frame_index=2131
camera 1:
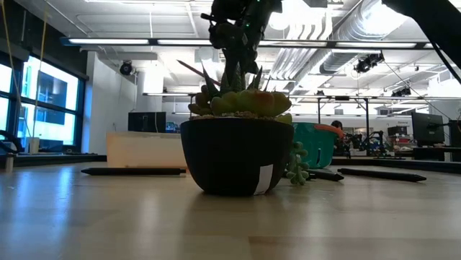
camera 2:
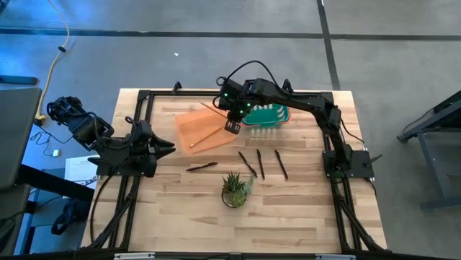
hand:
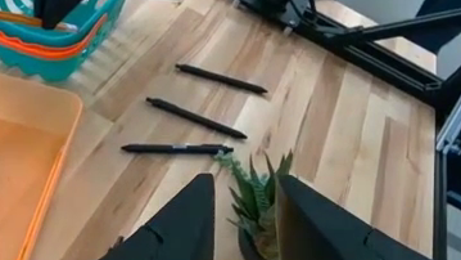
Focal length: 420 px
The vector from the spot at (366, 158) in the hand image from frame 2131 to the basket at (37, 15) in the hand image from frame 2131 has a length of 489 millimeters.
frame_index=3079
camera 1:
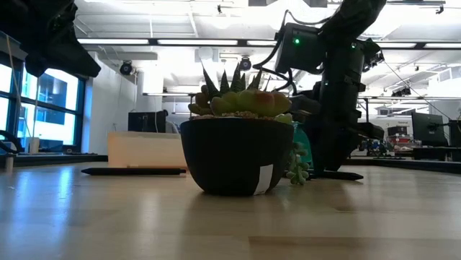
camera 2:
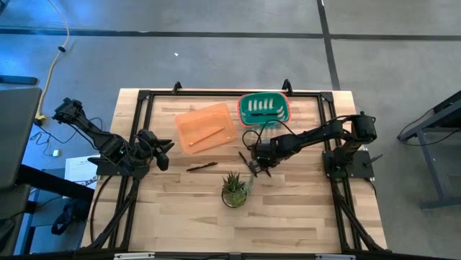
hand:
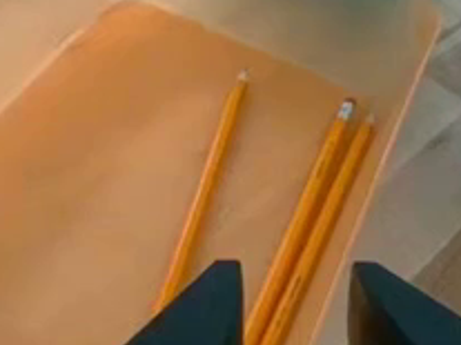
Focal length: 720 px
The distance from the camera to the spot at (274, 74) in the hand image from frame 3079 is 404 millimeters.
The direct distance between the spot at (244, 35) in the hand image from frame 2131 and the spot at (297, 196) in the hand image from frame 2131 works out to 647 millimeters.
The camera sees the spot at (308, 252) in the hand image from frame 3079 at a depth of 323 millimeters.
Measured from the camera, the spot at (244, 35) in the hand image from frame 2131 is 714 millimeters away.
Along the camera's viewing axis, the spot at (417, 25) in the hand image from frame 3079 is 364 millimeters out.
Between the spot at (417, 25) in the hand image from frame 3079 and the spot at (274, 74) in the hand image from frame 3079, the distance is 83 millimeters.
